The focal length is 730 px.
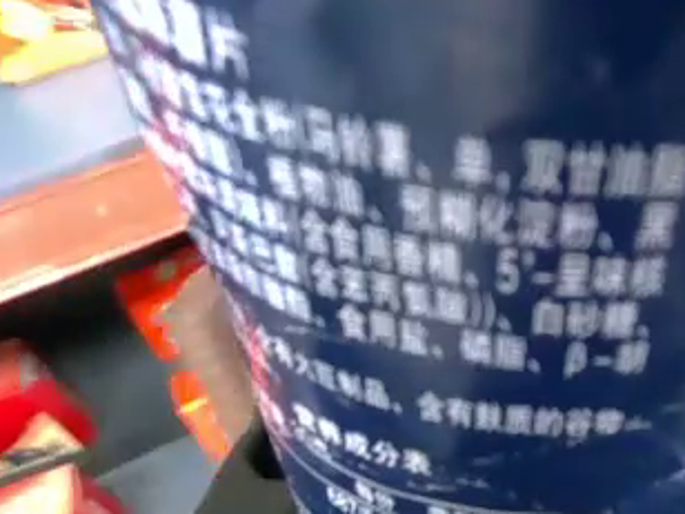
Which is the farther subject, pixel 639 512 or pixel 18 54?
pixel 18 54

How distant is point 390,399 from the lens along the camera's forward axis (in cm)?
4.9

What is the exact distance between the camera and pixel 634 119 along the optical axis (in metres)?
0.032

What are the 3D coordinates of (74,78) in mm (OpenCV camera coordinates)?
(-119, -81, 368)

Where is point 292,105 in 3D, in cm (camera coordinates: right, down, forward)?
(-0.2, -0.8, 3.8)

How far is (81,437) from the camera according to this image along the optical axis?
716mm

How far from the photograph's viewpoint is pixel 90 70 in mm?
368

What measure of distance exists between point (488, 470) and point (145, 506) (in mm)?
679

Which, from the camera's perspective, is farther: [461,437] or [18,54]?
[18,54]

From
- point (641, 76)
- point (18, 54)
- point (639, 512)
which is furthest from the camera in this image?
point (18, 54)

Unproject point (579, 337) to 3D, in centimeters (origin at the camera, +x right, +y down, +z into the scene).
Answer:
(1.4, 0.5, 4.1)

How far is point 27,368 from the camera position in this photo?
26.36 inches

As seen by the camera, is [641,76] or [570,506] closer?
[641,76]

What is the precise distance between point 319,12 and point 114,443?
2.392 ft

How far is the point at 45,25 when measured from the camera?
329 millimetres

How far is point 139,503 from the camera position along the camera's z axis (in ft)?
2.218

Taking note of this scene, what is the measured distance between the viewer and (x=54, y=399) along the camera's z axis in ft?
2.263

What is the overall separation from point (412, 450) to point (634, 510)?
18 millimetres

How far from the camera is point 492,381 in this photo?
0.045 meters

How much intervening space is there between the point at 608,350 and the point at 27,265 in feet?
0.967

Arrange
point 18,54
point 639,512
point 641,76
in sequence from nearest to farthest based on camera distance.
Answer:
point 641,76 < point 639,512 < point 18,54
